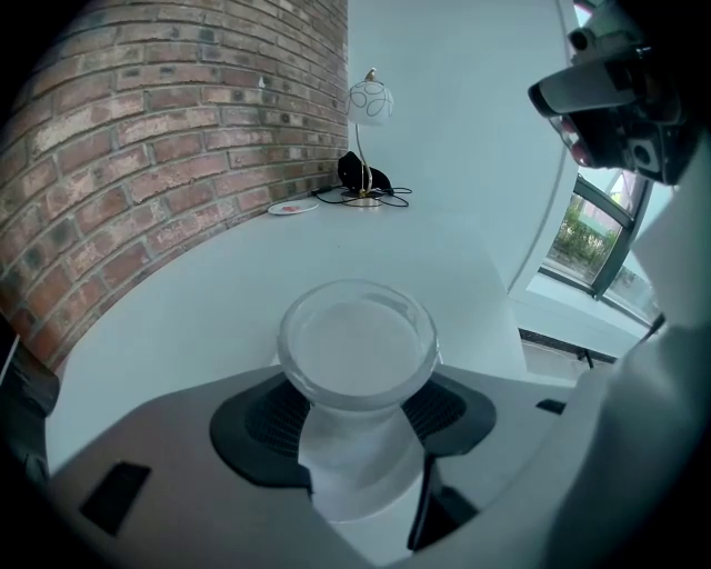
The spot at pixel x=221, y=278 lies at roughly two hundred twenty millimetres from the camera.
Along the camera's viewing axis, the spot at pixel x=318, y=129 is five hundred eleven millimetres out.
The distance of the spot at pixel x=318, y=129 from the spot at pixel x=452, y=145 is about five hundred sixty-four millimetres.
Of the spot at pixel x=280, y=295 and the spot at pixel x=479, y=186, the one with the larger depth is the spot at pixel x=479, y=186.
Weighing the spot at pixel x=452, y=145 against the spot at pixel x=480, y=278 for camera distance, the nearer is the spot at pixel x=480, y=278.
